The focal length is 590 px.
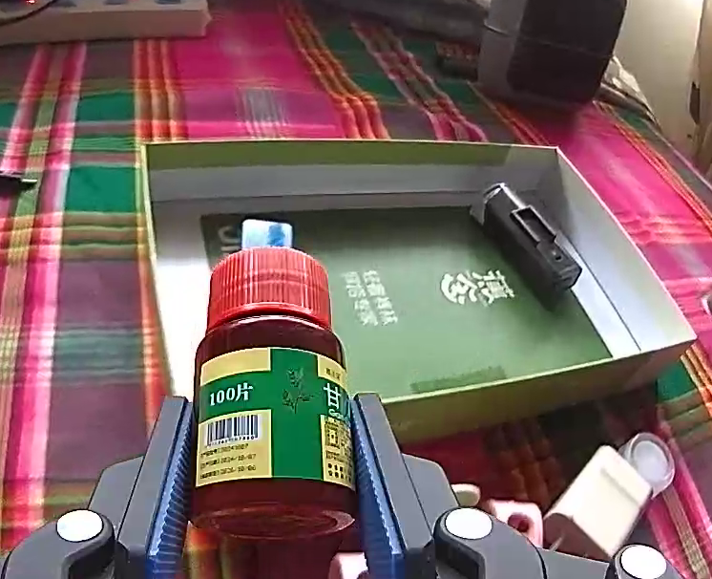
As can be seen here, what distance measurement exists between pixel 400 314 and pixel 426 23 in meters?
0.37

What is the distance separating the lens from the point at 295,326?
0.367 ft

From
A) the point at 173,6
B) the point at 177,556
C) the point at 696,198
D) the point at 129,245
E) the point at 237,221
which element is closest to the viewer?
the point at 177,556

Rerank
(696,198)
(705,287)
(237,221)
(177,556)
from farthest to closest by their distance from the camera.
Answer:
1. (696,198)
2. (705,287)
3. (237,221)
4. (177,556)

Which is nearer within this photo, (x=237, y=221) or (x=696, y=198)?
(x=237, y=221)

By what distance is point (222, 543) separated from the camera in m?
0.18

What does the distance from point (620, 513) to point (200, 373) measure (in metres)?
0.17

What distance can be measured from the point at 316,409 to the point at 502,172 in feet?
0.88

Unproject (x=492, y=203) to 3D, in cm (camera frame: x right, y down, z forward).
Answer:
(7.4, -4.5, 30.9)

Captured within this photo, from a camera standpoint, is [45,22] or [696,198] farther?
[696,198]

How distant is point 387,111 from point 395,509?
34.2 cm

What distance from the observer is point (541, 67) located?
429 mm

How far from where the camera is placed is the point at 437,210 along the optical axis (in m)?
0.32

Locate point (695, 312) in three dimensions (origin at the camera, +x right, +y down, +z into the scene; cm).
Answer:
(21.7, 1.7, 33.0)

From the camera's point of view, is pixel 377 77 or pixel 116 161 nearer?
pixel 116 161

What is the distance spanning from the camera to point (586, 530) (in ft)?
0.62

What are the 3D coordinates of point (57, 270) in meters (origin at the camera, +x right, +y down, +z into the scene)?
(-0.128, -0.007, 0.231)

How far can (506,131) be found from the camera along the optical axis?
42.1cm

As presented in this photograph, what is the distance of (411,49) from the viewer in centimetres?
49.6

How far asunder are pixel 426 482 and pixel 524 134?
0.39 meters

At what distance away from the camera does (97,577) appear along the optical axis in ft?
0.23

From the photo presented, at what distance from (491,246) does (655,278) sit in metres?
0.09

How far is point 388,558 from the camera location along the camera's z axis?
0.08 m
